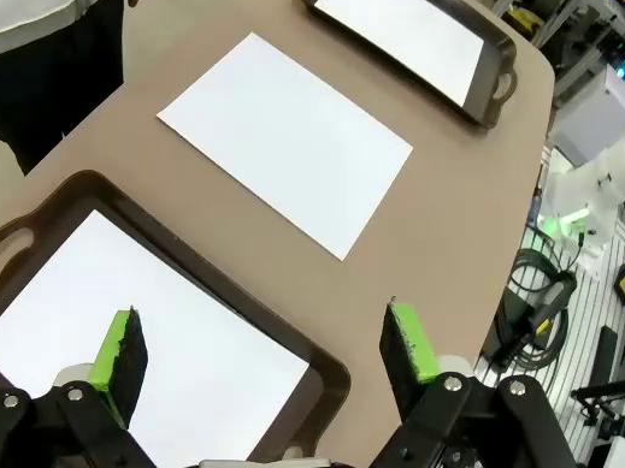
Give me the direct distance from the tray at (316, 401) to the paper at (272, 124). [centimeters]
roughly 34.9 centimeters
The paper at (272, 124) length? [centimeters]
roughly 29.3 centimeters
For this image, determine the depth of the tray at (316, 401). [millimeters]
roughly 432 millimeters
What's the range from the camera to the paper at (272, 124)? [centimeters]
roughly 57.2 centimeters
